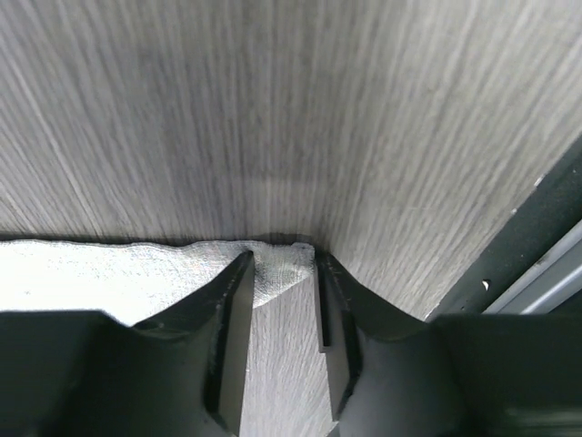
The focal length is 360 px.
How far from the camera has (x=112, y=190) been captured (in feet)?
0.419

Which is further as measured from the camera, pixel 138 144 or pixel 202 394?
pixel 138 144

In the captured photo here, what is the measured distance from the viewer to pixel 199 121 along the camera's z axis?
4.09 inches

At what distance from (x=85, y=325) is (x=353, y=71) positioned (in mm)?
82

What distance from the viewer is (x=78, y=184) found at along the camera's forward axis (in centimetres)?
12.6

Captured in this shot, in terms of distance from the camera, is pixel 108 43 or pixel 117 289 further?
pixel 117 289

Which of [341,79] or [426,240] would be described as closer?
[341,79]

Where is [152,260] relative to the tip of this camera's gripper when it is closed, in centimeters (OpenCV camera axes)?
(-5.7, 0.0, 0.2)

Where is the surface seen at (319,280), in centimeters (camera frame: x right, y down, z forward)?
(1.0, 2.3, 13.1)

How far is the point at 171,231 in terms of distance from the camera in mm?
143

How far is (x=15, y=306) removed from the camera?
0.624 ft

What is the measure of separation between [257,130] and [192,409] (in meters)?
0.074

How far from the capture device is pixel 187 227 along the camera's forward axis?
141 millimetres

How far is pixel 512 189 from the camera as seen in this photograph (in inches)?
4.53

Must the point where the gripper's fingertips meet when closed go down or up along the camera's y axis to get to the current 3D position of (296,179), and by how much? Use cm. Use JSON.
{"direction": "up", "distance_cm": 3.1}

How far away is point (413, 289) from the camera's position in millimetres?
164

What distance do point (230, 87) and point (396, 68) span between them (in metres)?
0.043

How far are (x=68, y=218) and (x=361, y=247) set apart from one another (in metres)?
0.118

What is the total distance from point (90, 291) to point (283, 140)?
13.3 centimetres

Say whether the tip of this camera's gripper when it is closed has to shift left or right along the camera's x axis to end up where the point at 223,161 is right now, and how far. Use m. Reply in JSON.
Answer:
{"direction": "left", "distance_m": 0.019}

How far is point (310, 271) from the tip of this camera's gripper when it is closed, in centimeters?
1.1

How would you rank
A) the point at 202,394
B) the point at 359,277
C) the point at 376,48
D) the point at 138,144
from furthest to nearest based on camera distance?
the point at 359,277
the point at 138,144
the point at 376,48
the point at 202,394

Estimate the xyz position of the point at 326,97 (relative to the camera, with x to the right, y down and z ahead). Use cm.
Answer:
(0.9, -3.2, 9.6)

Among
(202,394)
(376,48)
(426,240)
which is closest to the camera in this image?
(202,394)

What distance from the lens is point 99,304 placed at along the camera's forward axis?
186mm

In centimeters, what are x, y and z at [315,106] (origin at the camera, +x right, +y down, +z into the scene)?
(0.6, -3.1, 9.8)

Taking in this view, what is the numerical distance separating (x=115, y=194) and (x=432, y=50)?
4.43 inches
